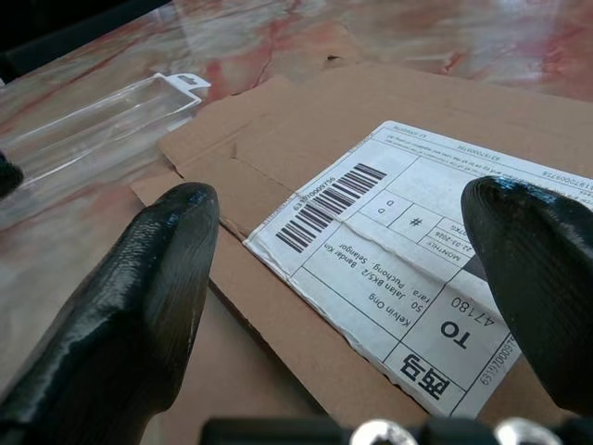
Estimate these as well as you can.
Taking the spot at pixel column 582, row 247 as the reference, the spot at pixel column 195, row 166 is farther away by 13.0 centimeters.
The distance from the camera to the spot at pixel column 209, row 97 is 27.7 centimeters.
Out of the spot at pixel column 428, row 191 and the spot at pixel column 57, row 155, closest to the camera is the spot at pixel column 428, row 191.
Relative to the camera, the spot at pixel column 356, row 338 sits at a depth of 10.4 centimeters.
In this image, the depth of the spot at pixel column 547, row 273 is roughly 6.8 centimeters.
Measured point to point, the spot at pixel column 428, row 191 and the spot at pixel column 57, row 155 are 24.3 centimeters apart.
